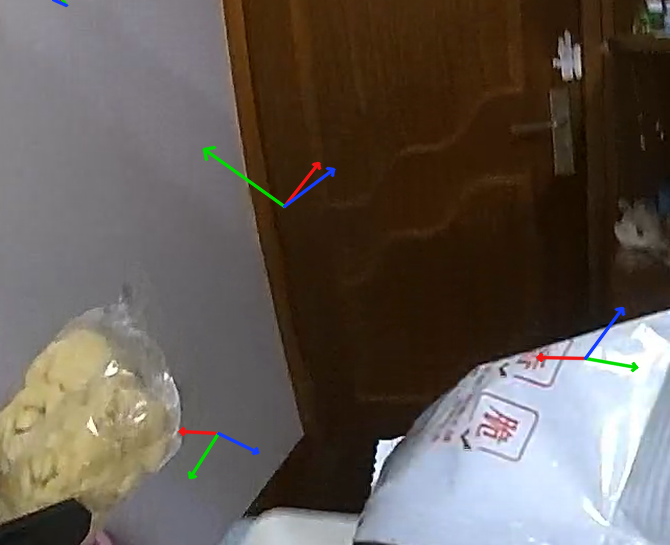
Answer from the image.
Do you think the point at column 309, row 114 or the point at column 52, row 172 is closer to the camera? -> Should be the point at column 52, row 172.
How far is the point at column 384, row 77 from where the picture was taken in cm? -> Roughly 149 centimetres from the viewpoint.
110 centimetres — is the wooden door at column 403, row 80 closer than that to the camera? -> no
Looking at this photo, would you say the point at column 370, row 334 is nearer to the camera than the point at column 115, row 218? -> no
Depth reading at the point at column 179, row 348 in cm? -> It's about 145 centimetres away.
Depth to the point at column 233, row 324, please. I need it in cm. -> 165 centimetres or so.
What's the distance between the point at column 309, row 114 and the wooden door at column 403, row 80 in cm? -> ~26 centimetres
